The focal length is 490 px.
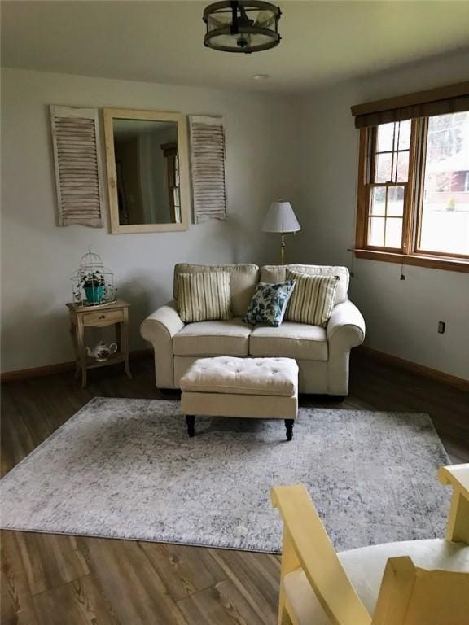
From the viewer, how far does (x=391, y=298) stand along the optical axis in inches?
171

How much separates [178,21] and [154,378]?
262 centimetres

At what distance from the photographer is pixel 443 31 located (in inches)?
120

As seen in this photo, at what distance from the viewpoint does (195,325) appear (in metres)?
3.79

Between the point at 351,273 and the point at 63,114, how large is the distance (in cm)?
292

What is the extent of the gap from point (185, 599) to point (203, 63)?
3462 millimetres

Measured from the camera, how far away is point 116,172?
169 inches

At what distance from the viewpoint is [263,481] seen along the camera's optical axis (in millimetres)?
2590

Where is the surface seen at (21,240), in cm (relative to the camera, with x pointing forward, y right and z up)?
(402, -174, 59)

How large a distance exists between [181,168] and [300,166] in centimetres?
138

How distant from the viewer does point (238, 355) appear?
3586 millimetres

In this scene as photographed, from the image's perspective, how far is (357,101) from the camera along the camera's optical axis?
4422 millimetres

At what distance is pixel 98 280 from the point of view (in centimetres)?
402

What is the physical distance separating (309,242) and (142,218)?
1.82 m

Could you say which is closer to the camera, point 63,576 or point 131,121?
point 63,576

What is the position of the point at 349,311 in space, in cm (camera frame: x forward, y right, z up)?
(371, 87, 1)

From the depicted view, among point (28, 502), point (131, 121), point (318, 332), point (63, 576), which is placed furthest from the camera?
point (131, 121)

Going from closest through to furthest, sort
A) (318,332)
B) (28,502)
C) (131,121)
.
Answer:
(28,502), (318,332), (131,121)

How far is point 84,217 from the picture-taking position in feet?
13.8

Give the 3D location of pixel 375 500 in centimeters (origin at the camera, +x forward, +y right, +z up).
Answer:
(241, 70, -92)

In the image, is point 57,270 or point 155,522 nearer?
point 155,522

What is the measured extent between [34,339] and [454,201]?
3619mm
